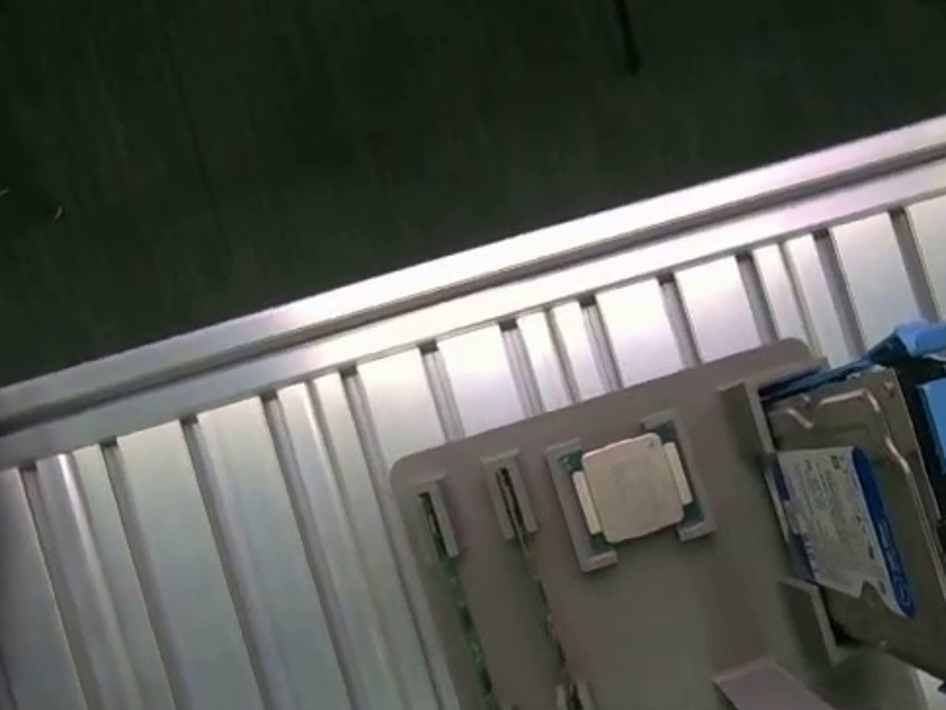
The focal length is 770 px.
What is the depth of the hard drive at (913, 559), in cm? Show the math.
Actual size ≈ 10.1 cm
Edge pixels: (866, 371), (944, 681)
Size in pixels = √((944 − 866)² + (681 − 371)²) = 320 px
Depth = focal length × actual size / size in pixels = 770 × 10.1 / 320 = 24.3 cm
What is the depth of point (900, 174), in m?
0.38
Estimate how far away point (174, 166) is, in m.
1.20
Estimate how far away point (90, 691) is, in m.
0.36
